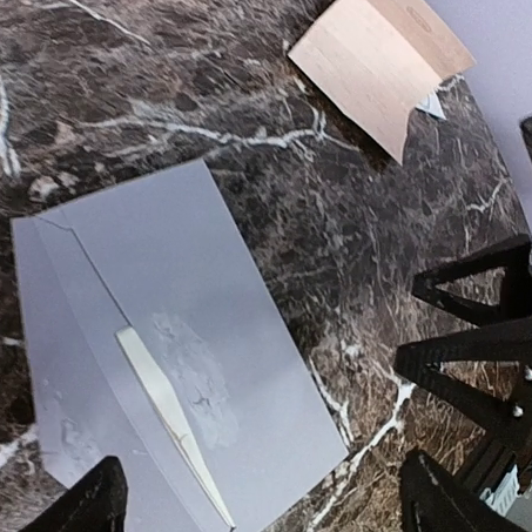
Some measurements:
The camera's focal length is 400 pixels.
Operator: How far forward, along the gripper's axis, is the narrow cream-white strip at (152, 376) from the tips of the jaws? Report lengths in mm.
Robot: Something like 96 mm.
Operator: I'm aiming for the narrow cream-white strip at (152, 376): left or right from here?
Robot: Hmm, left.
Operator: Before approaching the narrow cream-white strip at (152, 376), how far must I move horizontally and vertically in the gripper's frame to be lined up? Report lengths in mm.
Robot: Move the gripper 57 mm left and 48 mm down.
